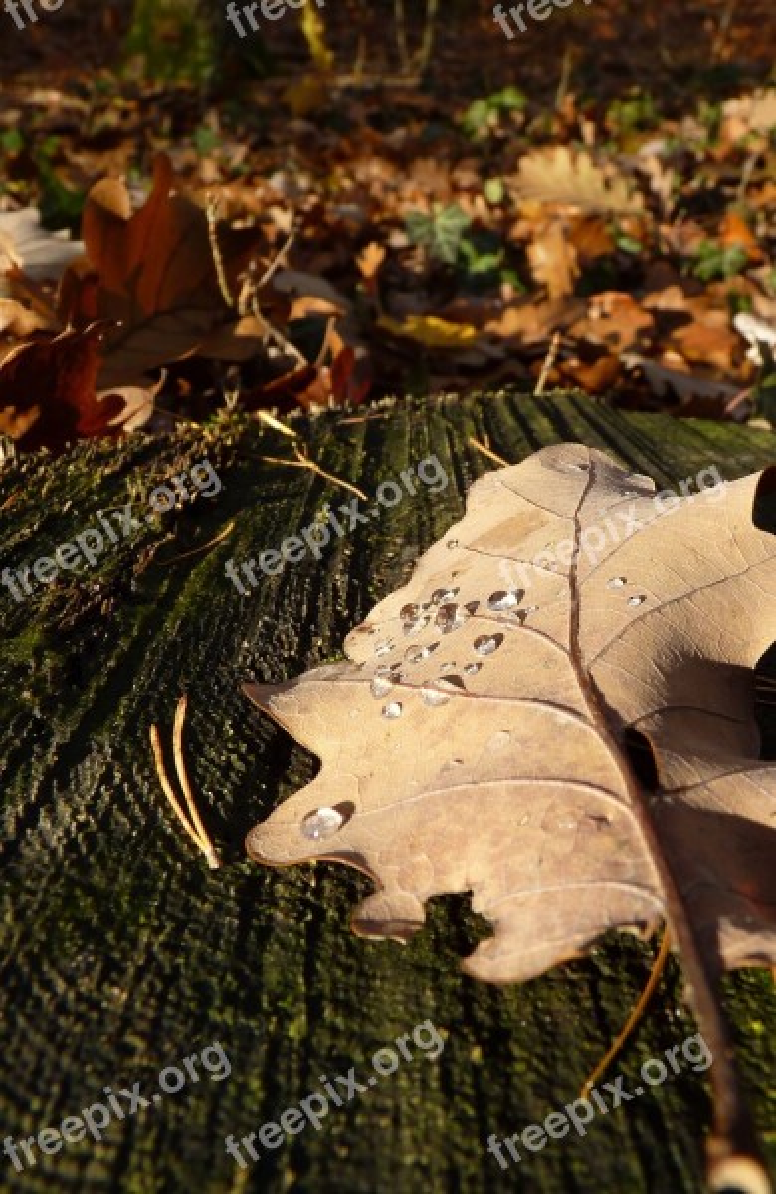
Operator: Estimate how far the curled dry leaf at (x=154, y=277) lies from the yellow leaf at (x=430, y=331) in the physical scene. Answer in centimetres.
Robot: 18.1 cm
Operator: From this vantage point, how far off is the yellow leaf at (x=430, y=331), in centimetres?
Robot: 63.8 cm
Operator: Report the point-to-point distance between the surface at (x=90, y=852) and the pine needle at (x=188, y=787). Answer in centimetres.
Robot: 2.5 cm
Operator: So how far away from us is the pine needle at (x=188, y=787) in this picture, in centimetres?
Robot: 29.4 cm
